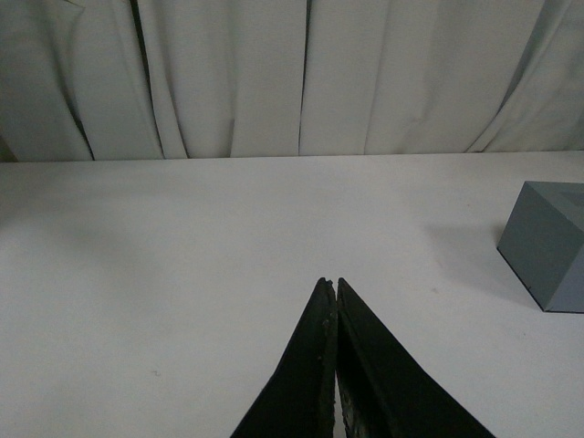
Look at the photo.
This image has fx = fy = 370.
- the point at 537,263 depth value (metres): 0.327
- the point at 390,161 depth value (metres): 0.570
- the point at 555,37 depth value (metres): 0.480
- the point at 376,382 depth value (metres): 0.064
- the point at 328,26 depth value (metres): 0.444
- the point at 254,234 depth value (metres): 0.408
